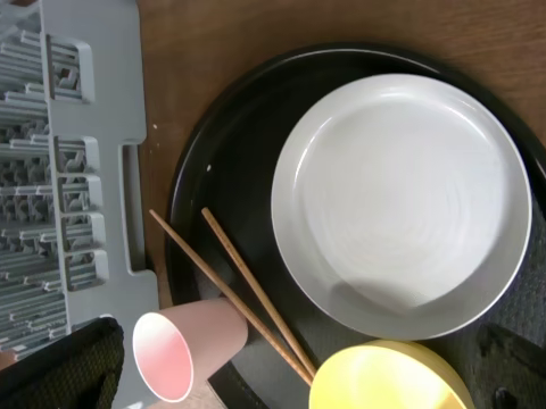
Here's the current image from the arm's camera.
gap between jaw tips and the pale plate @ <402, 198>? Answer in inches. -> About 7.7 inches
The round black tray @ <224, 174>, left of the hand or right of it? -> Left
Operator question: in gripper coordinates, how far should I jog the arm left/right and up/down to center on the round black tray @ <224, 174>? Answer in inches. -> 2.9 inches left, 2.1 inches down
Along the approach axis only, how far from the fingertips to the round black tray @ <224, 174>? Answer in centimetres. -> About 27.3 centimetres
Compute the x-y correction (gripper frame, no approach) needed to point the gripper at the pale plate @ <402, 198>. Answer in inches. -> 3.0 inches right, 1.5 inches down
